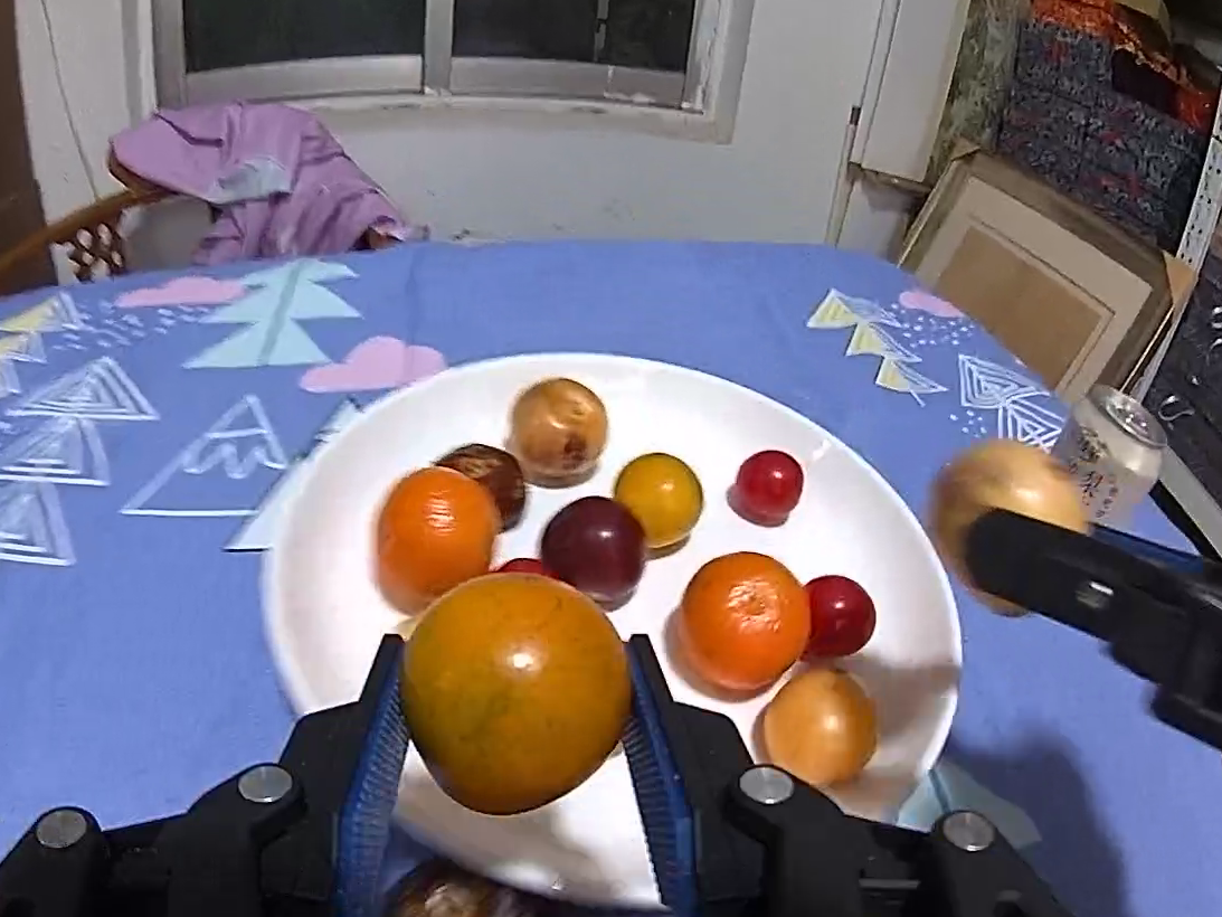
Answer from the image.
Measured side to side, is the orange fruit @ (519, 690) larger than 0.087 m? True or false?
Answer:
False.
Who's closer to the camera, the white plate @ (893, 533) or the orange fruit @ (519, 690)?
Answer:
orange fruit
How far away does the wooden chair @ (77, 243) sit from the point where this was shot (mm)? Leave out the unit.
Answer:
838
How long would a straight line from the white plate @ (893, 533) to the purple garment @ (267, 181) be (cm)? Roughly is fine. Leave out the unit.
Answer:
90
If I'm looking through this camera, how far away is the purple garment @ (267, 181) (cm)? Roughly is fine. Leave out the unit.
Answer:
86
